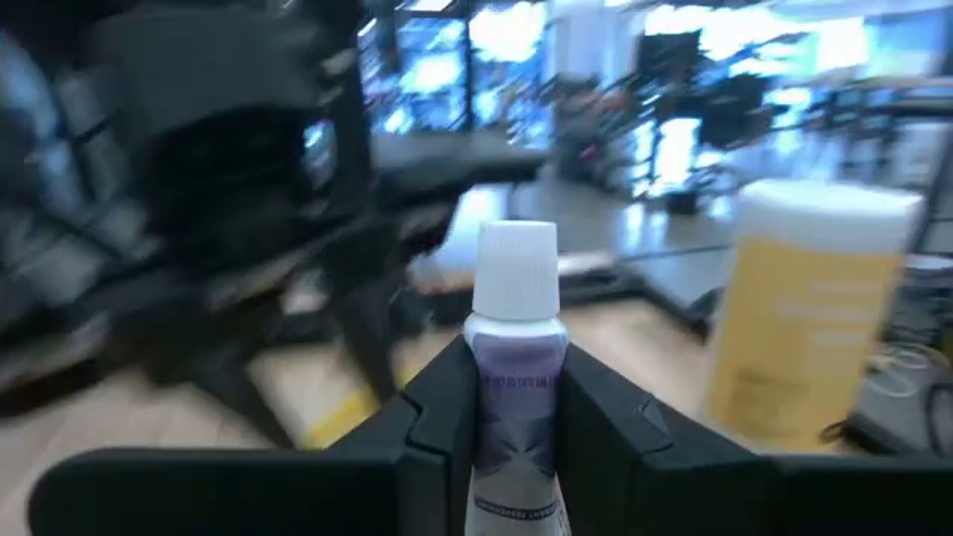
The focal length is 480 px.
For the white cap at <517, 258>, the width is 15 mm.
